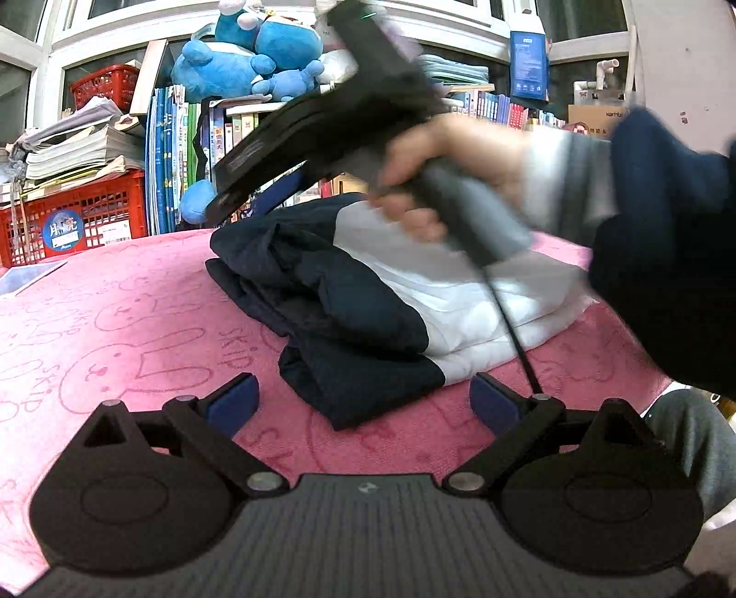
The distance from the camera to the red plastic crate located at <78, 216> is 17.1 in.
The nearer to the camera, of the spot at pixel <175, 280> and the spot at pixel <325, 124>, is the spot at pixel <325, 124>.
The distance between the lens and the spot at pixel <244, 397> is 4.7 in.
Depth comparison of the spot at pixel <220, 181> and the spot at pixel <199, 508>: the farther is the spot at pixel <220, 181>.
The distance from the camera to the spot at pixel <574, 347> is 7.3 in.
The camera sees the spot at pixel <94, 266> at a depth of 14.7 in.
